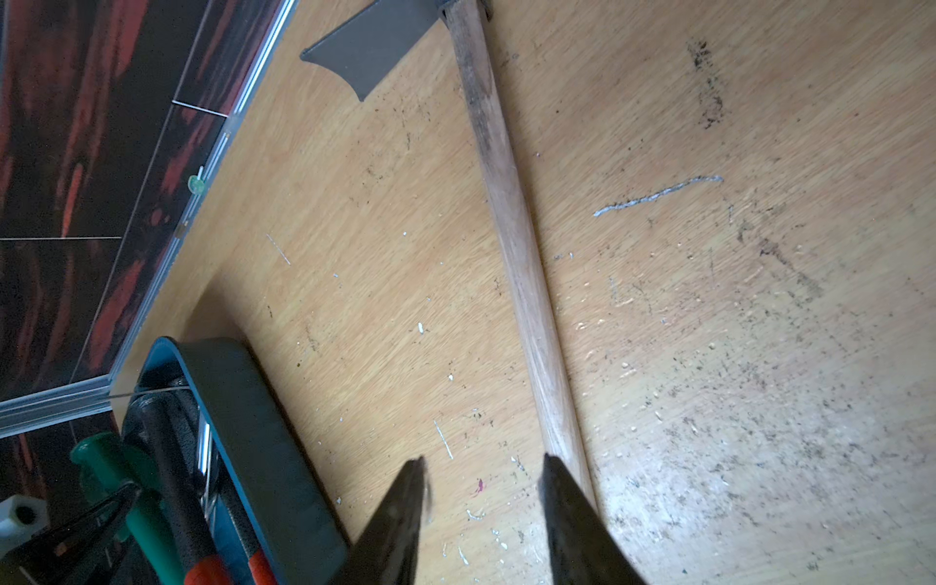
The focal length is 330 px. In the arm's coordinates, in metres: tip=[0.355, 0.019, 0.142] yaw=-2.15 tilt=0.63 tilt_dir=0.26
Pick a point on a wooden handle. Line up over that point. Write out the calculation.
Wooden handle: at (557, 437)
Spot straight below the gripper: (475, 476)
Error right in the image: about -0.006 m, after correcting for the viewing angle (in raw pixels, the point is right of the landing spot)
Error up in the image: about -0.039 m, after correcting for the viewing angle (in raw pixels, the point is above the landing spot)
Image right, in the arm's axes = (cos(yaw), sin(yaw)) = (cos(-2.15), sin(-2.15)) = (-0.547, -0.837)
Image up, in the arm's axes = (-sin(yaw), cos(yaw)) = (0.837, -0.547)
Move = error right * image right + error up * image up = -0.006 * (-0.547, -0.837) + (-0.039) * (0.837, -0.547) = (-0.029, 0.026) m
Target = tip + move = (0.355, 0.019) + (-0.029, 0.026) = (0.326, 0.045) m
Distance to move = sqrt((-0.029)^2 + 0.026^2) = 0.039 m
Already lined up (within 0.02 m)? 0.039 >= 0.02, so no
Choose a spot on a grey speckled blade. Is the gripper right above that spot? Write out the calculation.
Grey speckled blade: at (362, 49)
Spot straight below the gripper: (475, 476)
Error right in the image: about -0.149 m
Error up in the image: about 0.206 m
Image right, in the arm's axes = (cos(yaw), sin(yaw)) = (cos(-2.15), sin(-2.15)) = (-0.547, -0.837)
Image up, in the arm's axes = (-sin(yaw), cos(yaw)) = (0.837, -0.547)
Move = error right * image right + error up * image up = -0.149 * (-0.547, -0.837) + 0.206 * (0.837, -0.547) = (0.254, 0.012) m
Target = tip + move = (0.355, 0.019) + (0.254, 0.012) = (0.609, 0.031) m
Distance to move = sqrt(0.254^2 + 0.012^2) = 0.254 m
Lined up (within 0.02 m)? 0.254 >= 0.02, so no
